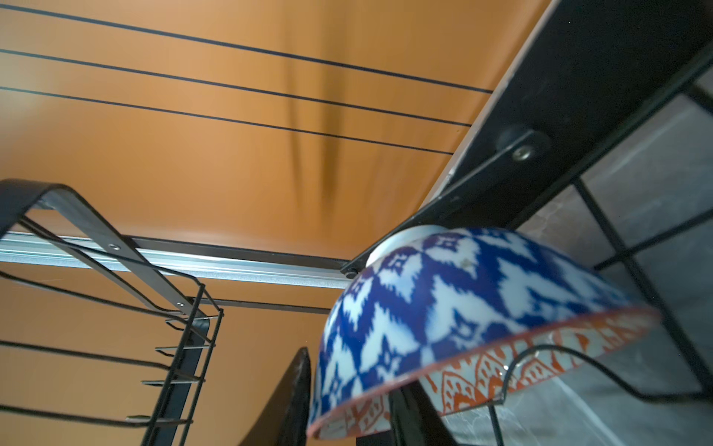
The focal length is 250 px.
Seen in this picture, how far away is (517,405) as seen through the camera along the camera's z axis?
14.3 centimetres

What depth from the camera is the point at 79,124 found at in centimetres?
27.7

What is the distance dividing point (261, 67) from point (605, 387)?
28.7 cm

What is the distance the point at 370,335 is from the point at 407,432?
0.080 ft

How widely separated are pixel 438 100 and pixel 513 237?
0.204 meters

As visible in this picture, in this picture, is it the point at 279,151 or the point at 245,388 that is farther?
the point at 245,388

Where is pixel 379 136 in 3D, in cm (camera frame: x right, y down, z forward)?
(3.5, -8.2, 27.5)

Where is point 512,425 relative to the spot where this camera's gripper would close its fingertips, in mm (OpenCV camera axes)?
(97, 63, 51)

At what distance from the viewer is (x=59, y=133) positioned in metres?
0.288

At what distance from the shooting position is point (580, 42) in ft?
0.226

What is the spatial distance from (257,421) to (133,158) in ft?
1.220

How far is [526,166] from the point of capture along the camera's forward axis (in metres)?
0.098

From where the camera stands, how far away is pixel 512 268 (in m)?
0.060

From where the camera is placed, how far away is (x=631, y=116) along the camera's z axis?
0.082m

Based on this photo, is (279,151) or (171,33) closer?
(171,33)

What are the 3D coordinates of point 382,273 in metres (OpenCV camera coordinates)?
(0.010, 0.016, 0.075)

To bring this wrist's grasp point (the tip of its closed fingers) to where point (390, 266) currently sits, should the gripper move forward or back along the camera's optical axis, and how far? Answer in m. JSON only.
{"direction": "back", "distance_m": 0.019}

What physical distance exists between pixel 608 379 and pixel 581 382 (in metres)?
0.013

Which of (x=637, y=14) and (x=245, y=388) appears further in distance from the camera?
(x=245, y=388)

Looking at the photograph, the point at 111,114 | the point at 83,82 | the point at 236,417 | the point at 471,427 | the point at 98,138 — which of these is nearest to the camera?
the point at 471,427

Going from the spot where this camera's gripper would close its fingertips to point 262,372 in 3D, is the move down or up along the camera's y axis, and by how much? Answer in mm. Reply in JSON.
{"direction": "down", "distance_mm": 219}

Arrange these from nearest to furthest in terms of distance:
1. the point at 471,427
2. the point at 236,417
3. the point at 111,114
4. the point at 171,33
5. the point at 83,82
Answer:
the point at 471,427
the point at 171,33
the point at 83,82
the point at 111,114
the point at 236,417

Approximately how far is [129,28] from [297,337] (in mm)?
476

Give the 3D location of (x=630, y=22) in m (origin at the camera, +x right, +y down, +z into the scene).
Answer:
(0.074, -0.047, 0.065)

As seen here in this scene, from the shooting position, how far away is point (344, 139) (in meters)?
0.281

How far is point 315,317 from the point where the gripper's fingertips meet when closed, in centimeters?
45.5

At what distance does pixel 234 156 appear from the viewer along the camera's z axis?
308 mm
